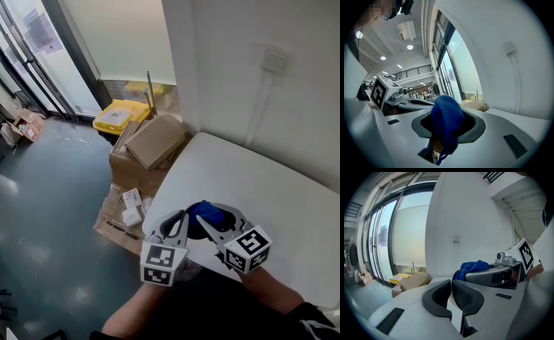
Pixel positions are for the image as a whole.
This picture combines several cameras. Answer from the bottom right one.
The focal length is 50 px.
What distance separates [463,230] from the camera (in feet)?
1.90

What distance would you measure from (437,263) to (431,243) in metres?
0.25

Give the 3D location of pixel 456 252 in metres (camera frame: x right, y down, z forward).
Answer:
(0.084, -0.033, 0.620)

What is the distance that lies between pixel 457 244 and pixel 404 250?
1.02m

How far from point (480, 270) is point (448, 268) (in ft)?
1.83

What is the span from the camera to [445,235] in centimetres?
55.7

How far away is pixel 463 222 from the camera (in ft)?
1.83

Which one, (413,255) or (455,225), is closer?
(455,225)

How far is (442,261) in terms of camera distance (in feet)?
2.00

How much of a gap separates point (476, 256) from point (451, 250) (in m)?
0.39

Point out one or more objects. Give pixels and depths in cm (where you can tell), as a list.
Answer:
- cloth (473, 267): 10.5 cm
- bowl (455, 313)

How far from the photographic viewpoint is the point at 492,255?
73.3 cm

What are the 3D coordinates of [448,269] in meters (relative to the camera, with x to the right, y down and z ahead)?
(-0.025, 0.177, 0.635)

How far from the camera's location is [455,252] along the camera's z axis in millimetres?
618

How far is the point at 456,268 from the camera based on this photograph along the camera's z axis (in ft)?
2.13

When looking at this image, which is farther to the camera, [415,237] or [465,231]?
[415,237]

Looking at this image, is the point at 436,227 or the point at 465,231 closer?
the point at 436,227

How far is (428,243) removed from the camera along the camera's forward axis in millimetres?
526
